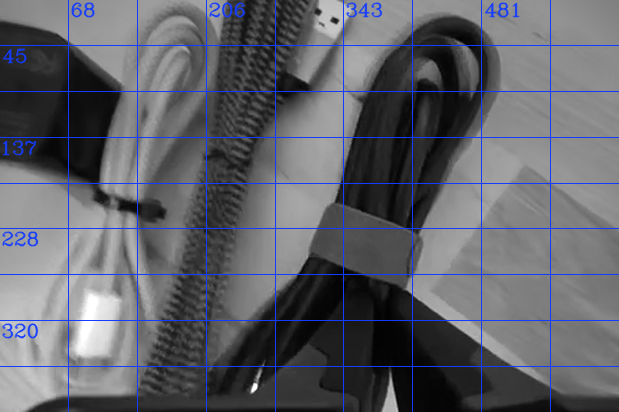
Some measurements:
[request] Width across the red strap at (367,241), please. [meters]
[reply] 0.014
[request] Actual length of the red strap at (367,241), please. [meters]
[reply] 0.026
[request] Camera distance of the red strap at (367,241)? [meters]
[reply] 0.106
